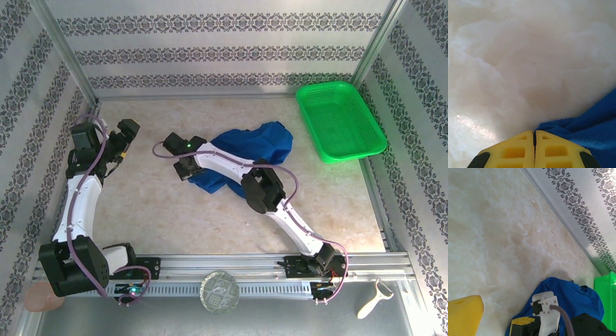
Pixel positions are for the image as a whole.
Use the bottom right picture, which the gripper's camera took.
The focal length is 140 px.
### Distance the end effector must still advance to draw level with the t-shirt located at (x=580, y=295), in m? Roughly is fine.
0.29 m.

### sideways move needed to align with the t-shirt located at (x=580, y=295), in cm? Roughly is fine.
Right 10 cm.

